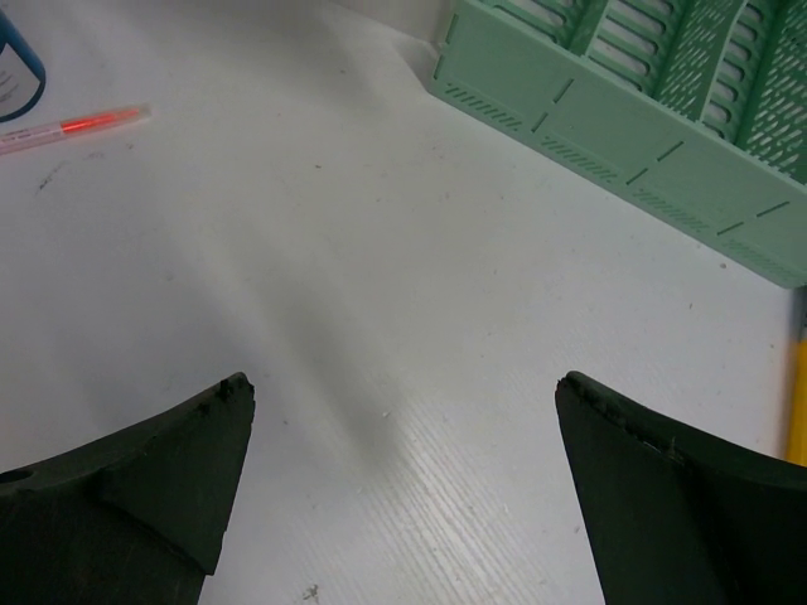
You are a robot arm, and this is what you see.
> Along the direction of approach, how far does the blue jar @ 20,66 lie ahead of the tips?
Roughly 22.3 centimetres
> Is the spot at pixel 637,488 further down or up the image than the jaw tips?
Down
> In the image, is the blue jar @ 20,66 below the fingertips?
No
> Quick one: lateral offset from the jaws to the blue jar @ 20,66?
22.8 centimetres left
